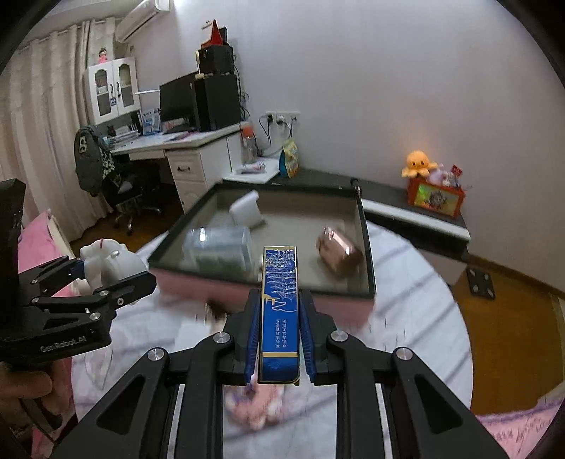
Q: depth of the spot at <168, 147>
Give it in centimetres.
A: It's about 111.6 cm away.
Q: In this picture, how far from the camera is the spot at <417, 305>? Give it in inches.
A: Estimated at 9.3 in.
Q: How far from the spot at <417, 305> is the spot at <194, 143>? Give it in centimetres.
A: 119.3 cm or so.
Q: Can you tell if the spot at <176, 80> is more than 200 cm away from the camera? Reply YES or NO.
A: NO
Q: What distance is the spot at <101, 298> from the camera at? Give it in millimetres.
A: It's roughly 99 mm from the lens.
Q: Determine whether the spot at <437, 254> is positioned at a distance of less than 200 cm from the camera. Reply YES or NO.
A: YES
